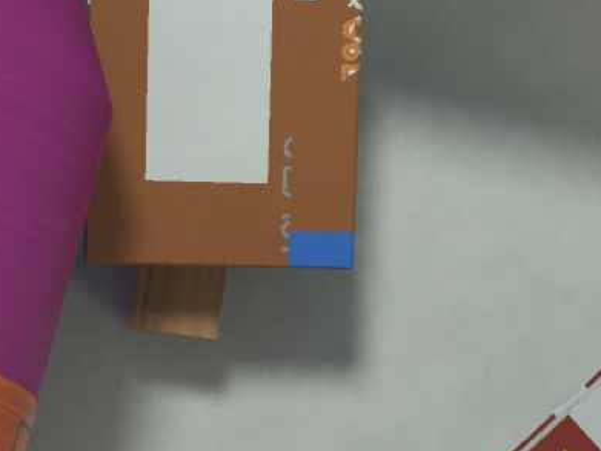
(1) Work out how far the surface at <468, 167> is from the camera's viewpoint. (Unit: cm) Roughly is fine. Answer in JSON.
Solution: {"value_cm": 49}
(2) Along the viewing direction, how far away is the box at <226, 113> (cm)? Roughly is fine. Answer in JSON.
Solution: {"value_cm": 43}
(3) the surface at <260, 239> or the surface at <421, 42> nearer to camera
Answer in JSON.
Solution: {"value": "surface at <260, 239>"}
(4) What's the distance from my viewpoint to the surface at <578, 0> (cm)? Roughly is fine. Answer in JSON.
Solution: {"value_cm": 49}
